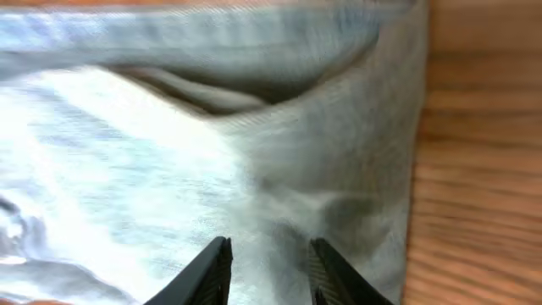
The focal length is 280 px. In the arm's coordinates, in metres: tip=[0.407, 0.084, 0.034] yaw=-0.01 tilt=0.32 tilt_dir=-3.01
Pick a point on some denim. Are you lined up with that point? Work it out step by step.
Denim: pixel (169, 152)
Where the gripper would land: (288, 204)
Error right in the picture ≈ -0.062 m
Error up in the picture ≈ 0.012 m
Picture right, in the arm's axes = (cos(yaw), sin(yaw)) = (cos(-0.01), sin(-0.01)) = (1.000, -0.010)
Picture up, in the arm's axes = (-sin(yaw), cos(yaw)) = (0.010, 1.000)
Move = error right · picture right + error up · picture up = -0.062 · (1.000, -0.010) + 0.012 · (0.010, 1.000) = (-0.062, 0.013) m
New position = tip + move = (0.407, 0.084) + (-0.062, 0.013) = (0.345, 0.097) m
Length of the move = √((-0.062)² + 0.013²) = 0.063 m
Lined up (within 0.02 m)? 0.063 ≥ 0.02, so no
